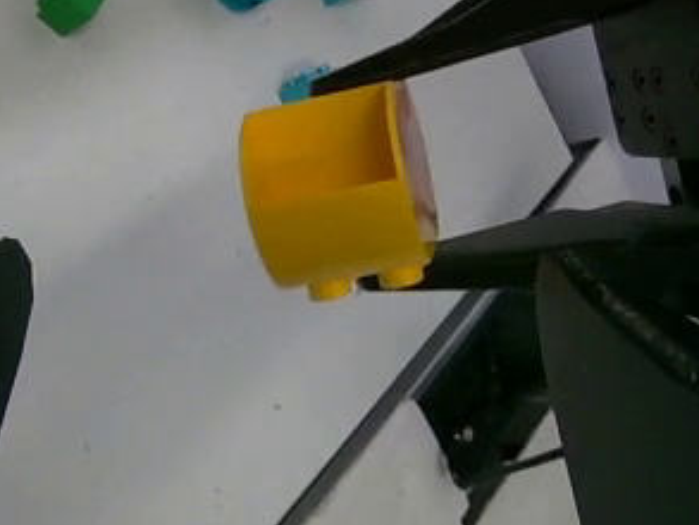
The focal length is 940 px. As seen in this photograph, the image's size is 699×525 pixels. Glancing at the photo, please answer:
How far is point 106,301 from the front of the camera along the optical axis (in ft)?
1.598

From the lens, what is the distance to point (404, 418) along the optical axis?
2.062ft

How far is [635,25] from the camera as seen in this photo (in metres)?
0.222

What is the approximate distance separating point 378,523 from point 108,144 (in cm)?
28.6

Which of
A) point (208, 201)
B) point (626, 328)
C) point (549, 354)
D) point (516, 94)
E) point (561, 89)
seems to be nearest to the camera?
point (626, 328)

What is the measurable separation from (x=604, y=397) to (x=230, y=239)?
1.467 feet

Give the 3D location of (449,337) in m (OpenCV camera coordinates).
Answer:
(0.072, 0.053, 0.688)

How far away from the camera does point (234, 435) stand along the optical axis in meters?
0.535

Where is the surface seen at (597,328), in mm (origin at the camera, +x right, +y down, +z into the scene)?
(31, 8, 121)

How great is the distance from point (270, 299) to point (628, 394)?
46.7cm

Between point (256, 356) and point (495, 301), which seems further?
point (495, 301)

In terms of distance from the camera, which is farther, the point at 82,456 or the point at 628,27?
the point at 82,456

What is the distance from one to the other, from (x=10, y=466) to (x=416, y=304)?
31.6cm

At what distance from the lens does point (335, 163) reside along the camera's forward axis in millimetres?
177

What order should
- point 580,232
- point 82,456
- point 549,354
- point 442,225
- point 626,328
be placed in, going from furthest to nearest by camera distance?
point 442,225 → point 82,456 → point 580,232 → point 549,354 → point 626,328

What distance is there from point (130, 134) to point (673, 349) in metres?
0.447

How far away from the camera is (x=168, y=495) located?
498 millimetres

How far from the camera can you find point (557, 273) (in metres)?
0.142

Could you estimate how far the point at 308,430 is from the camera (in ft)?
1.891

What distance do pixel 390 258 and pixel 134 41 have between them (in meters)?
0.384

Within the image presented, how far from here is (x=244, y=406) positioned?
543mm

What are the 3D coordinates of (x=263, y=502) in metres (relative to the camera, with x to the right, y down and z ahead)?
(-0.049, 0.133, 0.542)

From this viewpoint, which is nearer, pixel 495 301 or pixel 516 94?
pixel 495 301
